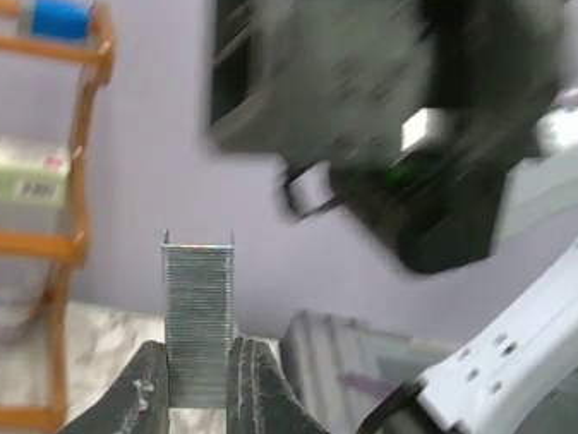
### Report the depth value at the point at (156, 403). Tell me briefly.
Roughly 4.4 inches.

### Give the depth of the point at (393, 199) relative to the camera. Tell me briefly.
13.3 inches, roughly.

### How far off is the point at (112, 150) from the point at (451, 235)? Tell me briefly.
Straight line: 18.4 inches.

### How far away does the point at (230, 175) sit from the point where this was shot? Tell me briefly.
I'd estimate 29.8 inches.

